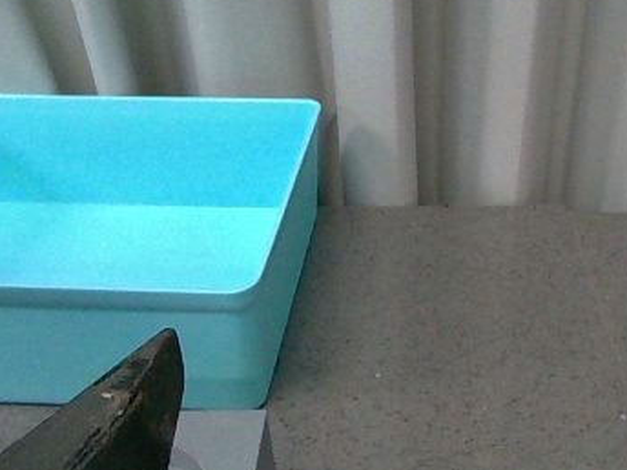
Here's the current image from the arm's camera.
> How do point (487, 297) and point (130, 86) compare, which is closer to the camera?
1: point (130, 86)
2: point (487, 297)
2: point (487, 297)
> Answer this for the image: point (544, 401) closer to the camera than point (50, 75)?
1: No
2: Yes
2: Yes
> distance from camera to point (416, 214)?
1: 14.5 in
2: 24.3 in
2: 24.3 in
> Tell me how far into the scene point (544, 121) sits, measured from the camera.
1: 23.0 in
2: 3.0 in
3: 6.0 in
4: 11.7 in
1: 23.0 in
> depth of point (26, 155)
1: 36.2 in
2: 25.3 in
2: 25.3 in
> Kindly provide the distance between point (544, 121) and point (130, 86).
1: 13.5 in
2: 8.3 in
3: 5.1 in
1: 13.5 in
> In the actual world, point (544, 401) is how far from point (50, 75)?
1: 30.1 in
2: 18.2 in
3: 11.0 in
2: 18.2 in
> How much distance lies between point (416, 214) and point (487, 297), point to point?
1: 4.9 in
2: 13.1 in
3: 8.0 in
1: 4.9 in
